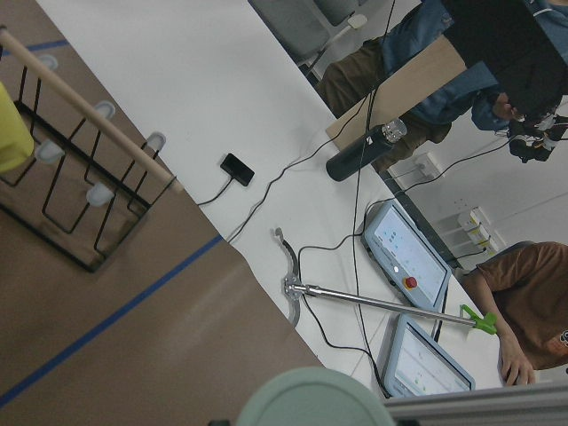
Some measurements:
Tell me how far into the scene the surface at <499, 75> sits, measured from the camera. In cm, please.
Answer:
80.9 centimeters
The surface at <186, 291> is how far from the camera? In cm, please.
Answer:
57.6 centimeters
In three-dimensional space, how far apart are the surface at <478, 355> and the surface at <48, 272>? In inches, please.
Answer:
39.7 inches
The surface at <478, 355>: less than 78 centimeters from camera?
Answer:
nope
